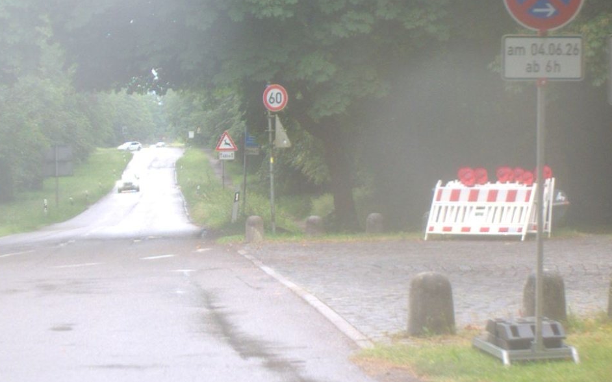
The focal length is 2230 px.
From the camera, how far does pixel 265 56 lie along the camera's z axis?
5137 cm

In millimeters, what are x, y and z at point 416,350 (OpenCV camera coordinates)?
(837, 1200, 16908)

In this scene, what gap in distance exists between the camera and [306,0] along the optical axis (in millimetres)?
49751

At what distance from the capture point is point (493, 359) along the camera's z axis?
16.2 m

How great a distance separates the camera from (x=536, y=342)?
52.9ft

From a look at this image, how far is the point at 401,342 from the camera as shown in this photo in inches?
689

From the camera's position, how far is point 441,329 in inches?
716

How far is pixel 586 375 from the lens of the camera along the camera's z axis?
15222mm

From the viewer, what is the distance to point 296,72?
2172 inches

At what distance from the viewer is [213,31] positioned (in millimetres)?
52150

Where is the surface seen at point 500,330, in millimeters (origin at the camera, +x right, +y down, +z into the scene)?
(1606, 1145, 18483)

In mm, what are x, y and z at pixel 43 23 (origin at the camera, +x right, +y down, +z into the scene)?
(-6242, -3968, 52868)
